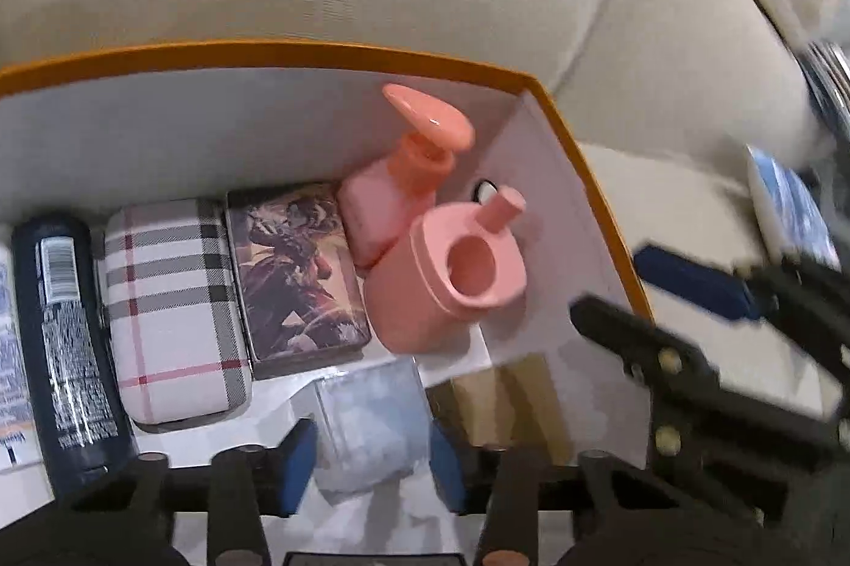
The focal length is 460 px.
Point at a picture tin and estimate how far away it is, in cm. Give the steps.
Position in the image: (293, 274)
Opposite edges: (237, 288), (352, 264)
Apparent span = sqrt((352 - 237)**2 + (288 - 264)**2) = 117 px
Real span ~ 5.6 cm
Distance = focal length * real span / apparent span = 460 * 5.6 / 117 = 22.0 cm
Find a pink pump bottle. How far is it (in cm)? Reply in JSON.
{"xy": [403, 183], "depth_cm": 19.4}
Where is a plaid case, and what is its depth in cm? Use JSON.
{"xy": [172, 311], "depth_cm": 18.2}
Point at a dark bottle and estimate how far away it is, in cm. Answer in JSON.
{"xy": [65, 341], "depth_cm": 15.1}
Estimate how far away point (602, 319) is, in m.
0.14
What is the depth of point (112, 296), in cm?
17.6
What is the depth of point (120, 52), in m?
0.11
